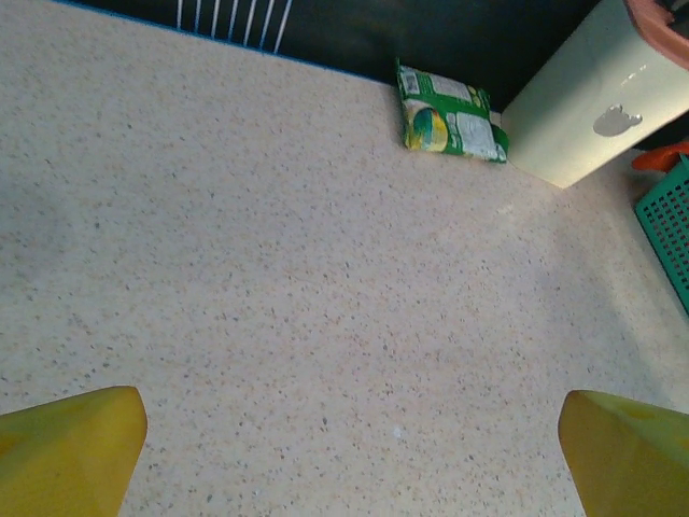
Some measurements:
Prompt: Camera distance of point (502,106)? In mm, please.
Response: 638 mm

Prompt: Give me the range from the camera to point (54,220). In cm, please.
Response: 31.3 cm

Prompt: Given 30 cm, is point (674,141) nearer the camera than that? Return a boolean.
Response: False

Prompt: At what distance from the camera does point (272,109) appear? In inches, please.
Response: 17.7 in

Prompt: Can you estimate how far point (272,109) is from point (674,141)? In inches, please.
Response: 30.2 in

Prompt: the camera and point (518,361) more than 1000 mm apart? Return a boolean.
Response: False

